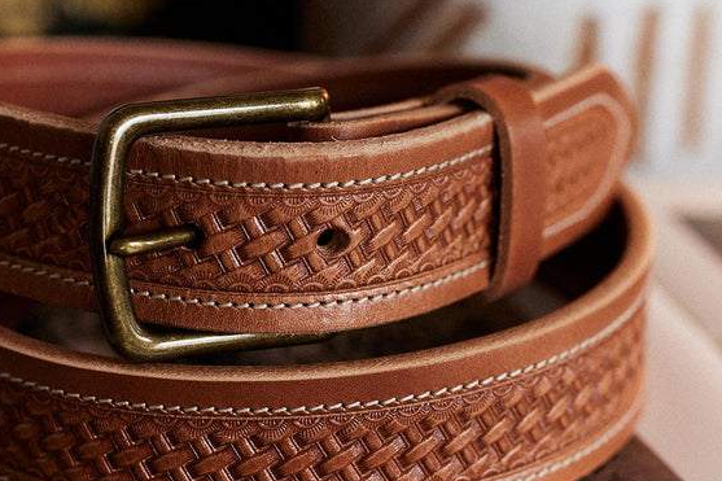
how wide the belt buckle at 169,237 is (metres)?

0.051m

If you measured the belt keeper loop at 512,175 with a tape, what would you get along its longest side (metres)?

0.042m

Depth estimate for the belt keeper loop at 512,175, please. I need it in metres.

0.418m

